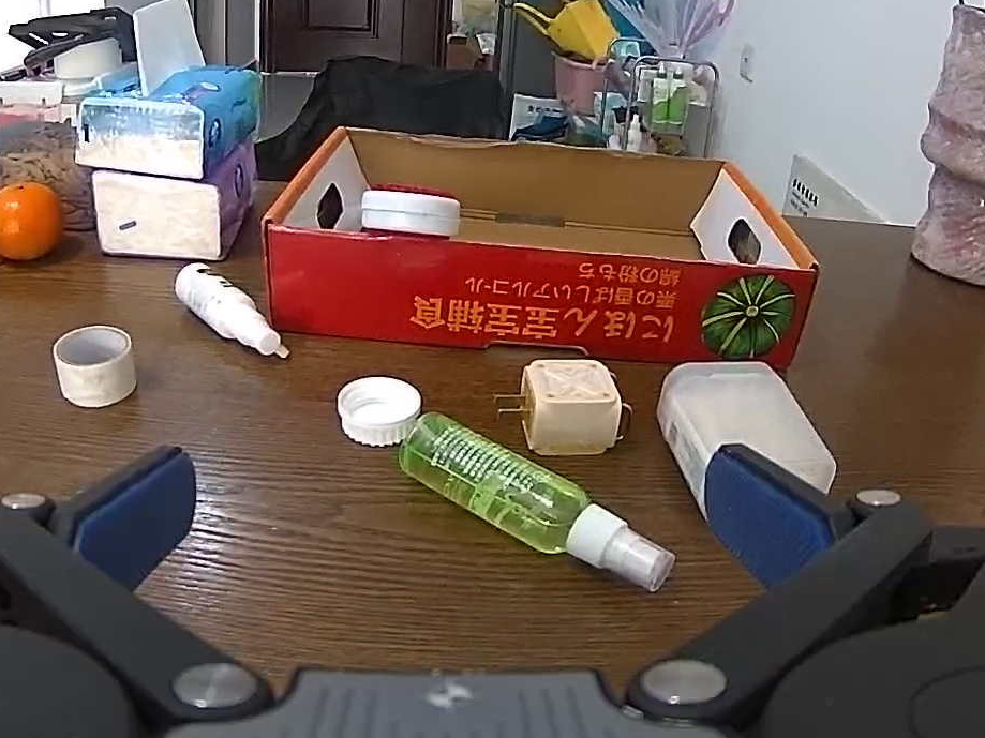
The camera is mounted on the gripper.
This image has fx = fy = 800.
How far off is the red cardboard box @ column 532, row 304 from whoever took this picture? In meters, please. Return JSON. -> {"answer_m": 0.467}
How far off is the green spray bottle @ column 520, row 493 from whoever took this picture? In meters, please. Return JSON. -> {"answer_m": 0.326}
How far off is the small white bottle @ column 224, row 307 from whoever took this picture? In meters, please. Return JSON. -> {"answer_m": 0.466}
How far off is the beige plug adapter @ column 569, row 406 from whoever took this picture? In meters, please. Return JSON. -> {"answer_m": 0.382}
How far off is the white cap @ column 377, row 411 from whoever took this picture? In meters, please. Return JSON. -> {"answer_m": 0.398}
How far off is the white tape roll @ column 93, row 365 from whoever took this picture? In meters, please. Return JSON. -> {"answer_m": 0.418}
